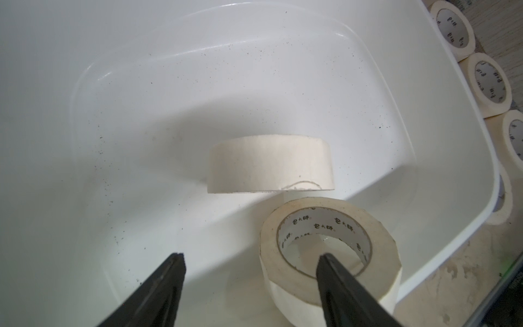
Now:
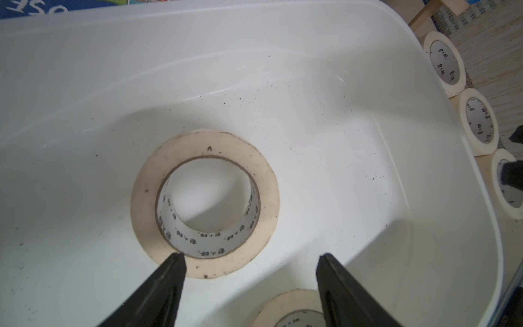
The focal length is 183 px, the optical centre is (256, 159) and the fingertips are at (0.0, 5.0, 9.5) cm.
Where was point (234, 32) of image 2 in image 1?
out of view
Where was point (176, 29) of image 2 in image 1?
out of view
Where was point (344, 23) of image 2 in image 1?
out of view
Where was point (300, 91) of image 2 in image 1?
[313, 49]
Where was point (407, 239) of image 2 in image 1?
[411, 180]
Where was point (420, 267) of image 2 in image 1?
[423, 200]
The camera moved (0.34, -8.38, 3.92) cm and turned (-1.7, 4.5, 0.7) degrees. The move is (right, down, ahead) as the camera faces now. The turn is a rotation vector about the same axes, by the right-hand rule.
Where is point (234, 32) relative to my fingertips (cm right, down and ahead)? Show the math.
Same point in image 1: out of view, so can't triangulate
Depth by eye ≈ 14.8 cm
Right of the camera ≈ -1.8 cm
Down from the camera ≈ -9.6 cm
From the fingertips = (right, down, depth) − fingertips = (-1.8, -9.6, 14.8) − (0.0, 5.0, 9.5) = (-1.8, -14.6, 5.3) cm
Would the fingertips close on that exact spot? no
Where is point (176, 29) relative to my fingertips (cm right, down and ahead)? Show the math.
Same point in image 1: out of view, so can't triangulate
Depth by eye ≈ 12.4 cm
Right of the camera ≈ -5.4 cm
Down from the camera ≈ -8.3 cm
From the fingertips = (right, down, depth) − fingertips = (-5.4, -8.3, 12.4) − (0.0, 5.0, 9.5) = (-5.4, -13.3, 2.9) cm
Would the fingertips close on that exact spot? no
